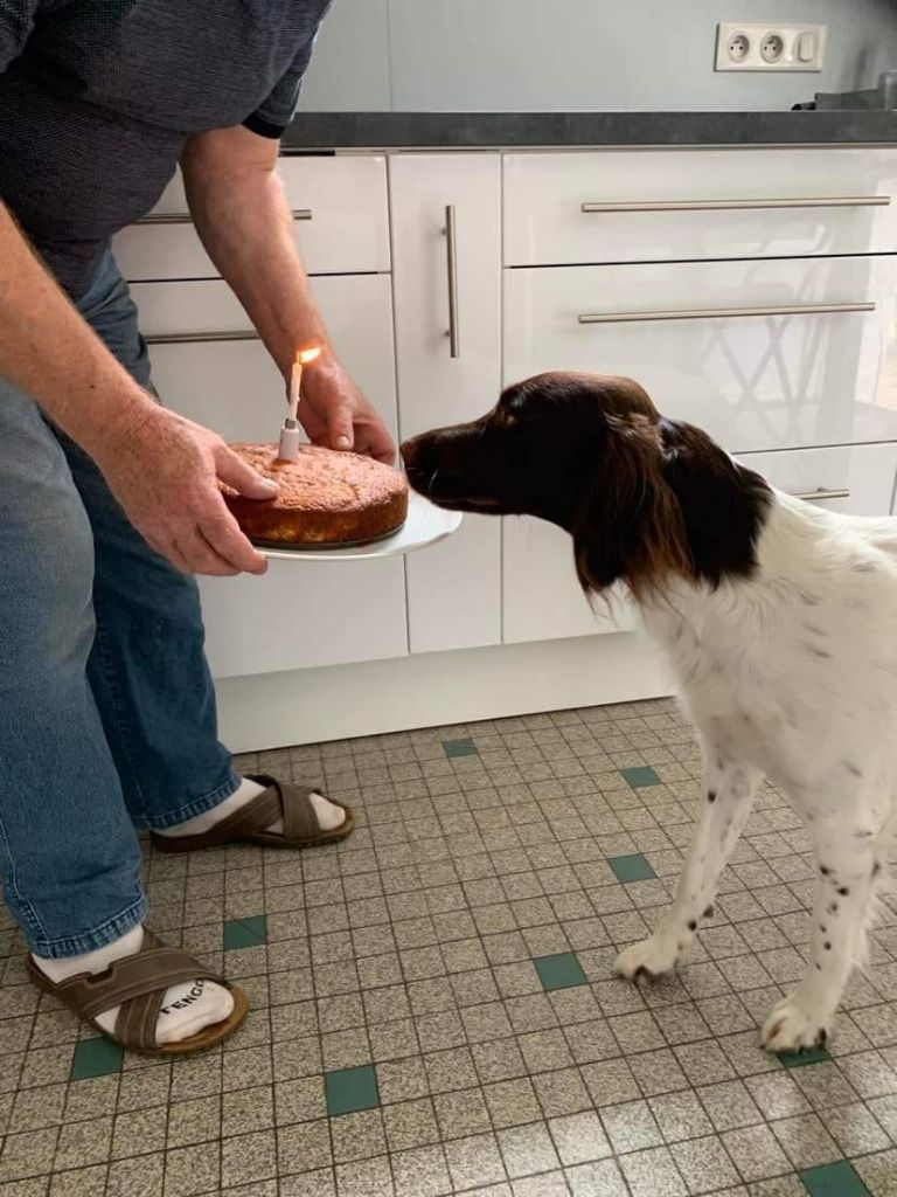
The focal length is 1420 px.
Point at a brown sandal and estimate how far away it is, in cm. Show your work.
Location: (143, 997)
Edge pixels: (33, 978), (248, 1011)
Span in the image = √((248 − 33)² + (1011 − 978)²) = 218 px
True span ≈ 25.8 cm
Depth = focal length × true span / span in the image = 1420 × 25.8 / 218 = 168.1 cm
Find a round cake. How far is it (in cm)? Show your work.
Location: (319, 497)
Edge pixels: (224, 495), (405, 502)
Span in the image = √((405 − 224)² + (502 − 495)²) = 181 px
True span ≈ 20.3 cm
Depth = focal length × true span / span in the image = 1420 × 20.3 / 181 = 159.3 cm
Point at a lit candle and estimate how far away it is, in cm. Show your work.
Location: (293, 406)
Edge pixels: (285, 459), (305, 350)
Span in the image = √((305 − 285)² + (459 − 350)²) = 111 px
True span ≈ 12.9 cm
Depth = focal length × true span / span in the image = 1420 × 12.9 / 111 = 165.0 cm
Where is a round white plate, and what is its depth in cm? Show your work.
Location: (391, 546)
Edge pixels: (275, 560), (460, 517)
Span in the image = √((460 − 275)² + (560 − 517)²) = 190 px
True span ≈ 21.7 cm
Depth = focal length × true span / span in the image = 1420 × 21.7 / 190 = 162.2 cm
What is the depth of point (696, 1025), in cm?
168.9
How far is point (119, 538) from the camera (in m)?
1.87
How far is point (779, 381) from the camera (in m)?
2.24
